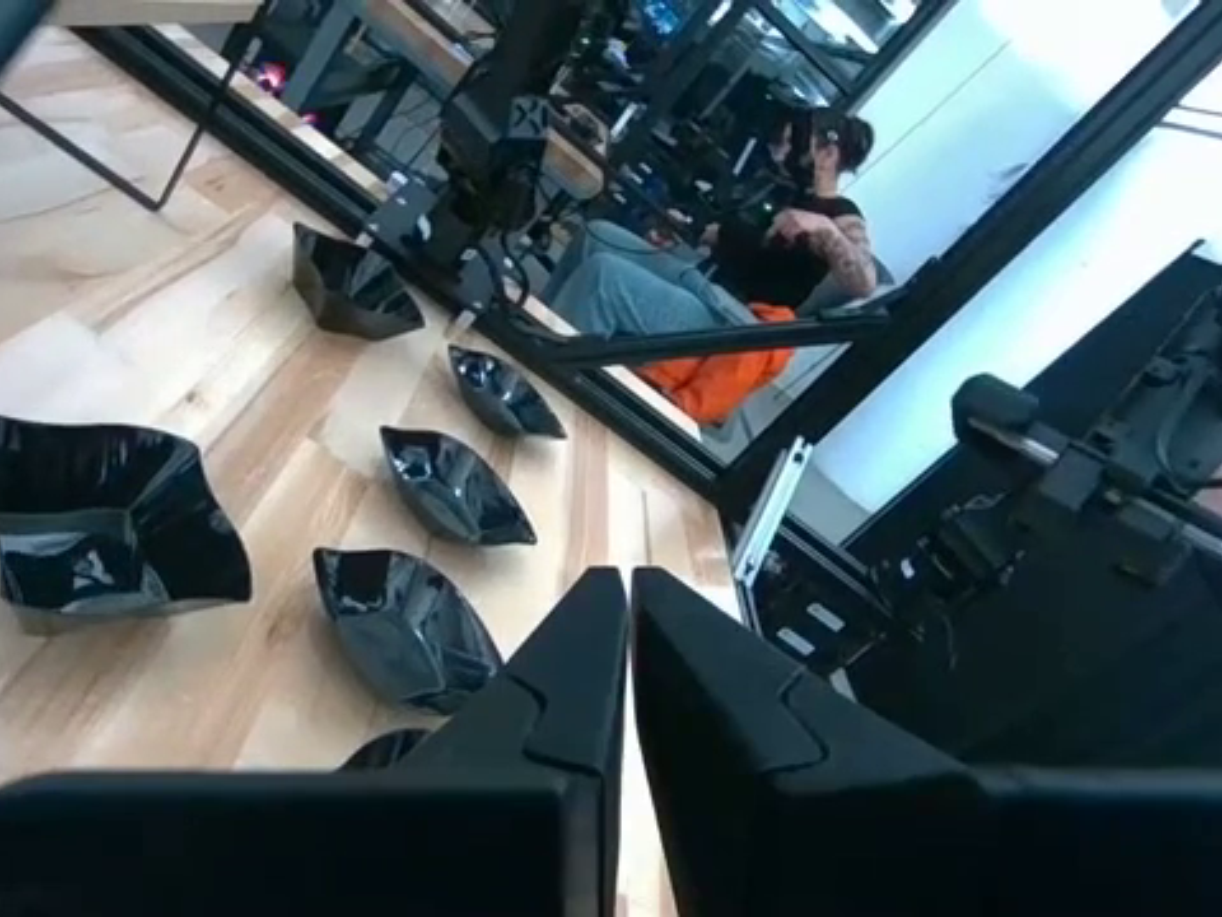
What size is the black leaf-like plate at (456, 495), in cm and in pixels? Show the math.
Physical span ≈ 9.8 cm
Edge pixels: (387, 425), (506, 544)
Apparent span = √((506 − 387)² + (544 − 425)²) = 168 px
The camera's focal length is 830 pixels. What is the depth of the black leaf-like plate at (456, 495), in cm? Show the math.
Depth = focal length × physical span ÷ apparent span = 830 × 9.8 ÷ 168 = 48.4 cm
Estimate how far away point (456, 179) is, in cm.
68.8
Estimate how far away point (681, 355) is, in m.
0.73
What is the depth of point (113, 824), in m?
0.04
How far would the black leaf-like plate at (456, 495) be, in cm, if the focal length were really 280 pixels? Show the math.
Depth = focal length × physical span ÷ apparent span = 280 × 9.8 ÷ 168 = 16.3 cm
